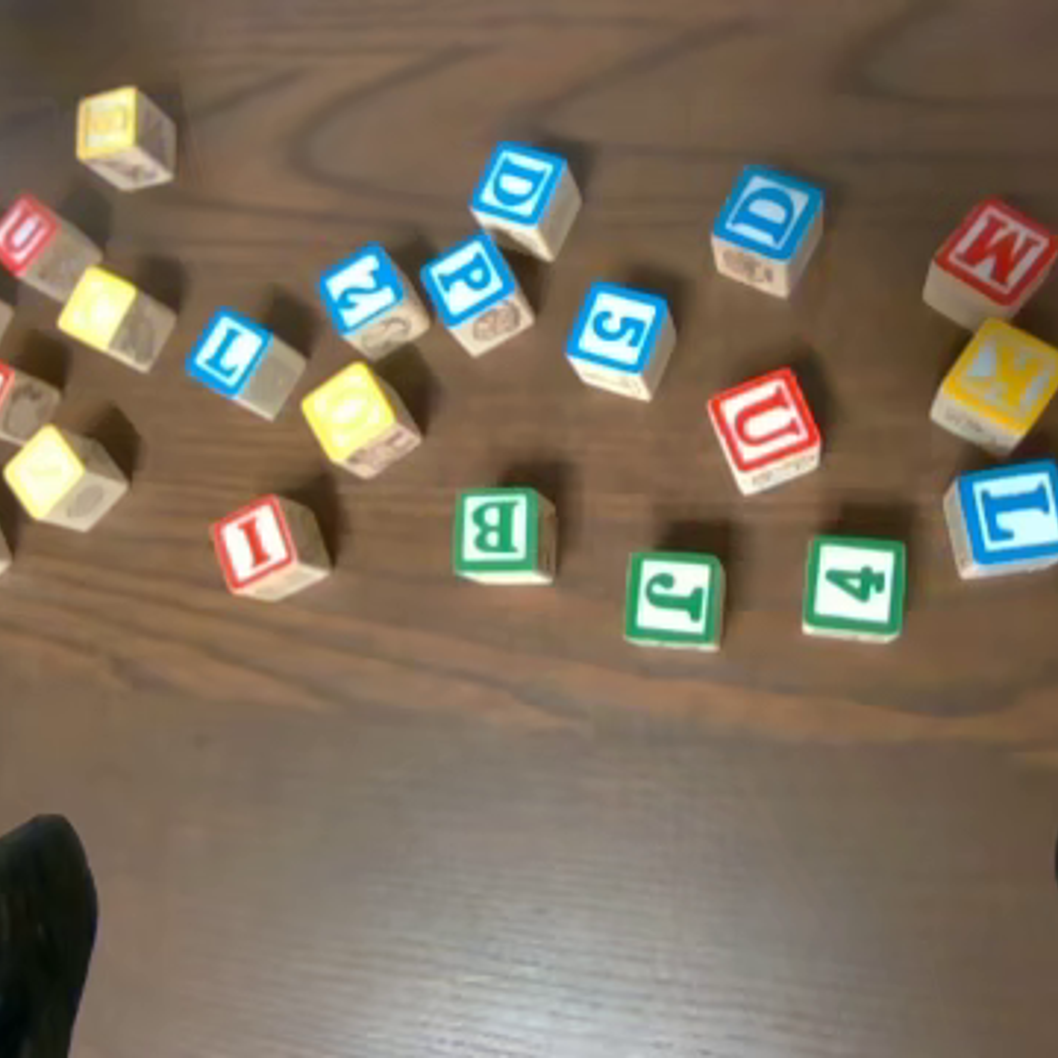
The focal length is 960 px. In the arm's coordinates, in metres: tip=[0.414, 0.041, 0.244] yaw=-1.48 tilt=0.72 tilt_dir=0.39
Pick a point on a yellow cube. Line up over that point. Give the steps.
Yellow cube: at (1009, 371)
Spot straight below the gripper: (726, 800)
Gap right in the image ≈ 0.098 m
Gap up in the image ≈ 0.135 m
Image right, in the arm's axes = (cos(yaw), sin(yaw)) = (cos(-1.48), sin(-1.48)) = (0.091, -0.996)
Image up, in the arm's axes = (-sin(yaw), cos(yaw)) = (0.996, 0.091)
Move = gap right · image right + gap up · image up = 0.098 · (0.091, -0.996) + 0.135 · (0.996, 0.091) = (0.143, -0.085) m
New position = tip + move = (0.414, 0.041) + (0.143, -0.085) = (0.557, -0.044) m
Length of the move = √(0.143² + (-0.085)²) = 0.166 m
Lined up to begin with (within 0.02 m)? 0.166 ≥ 0.02, so no
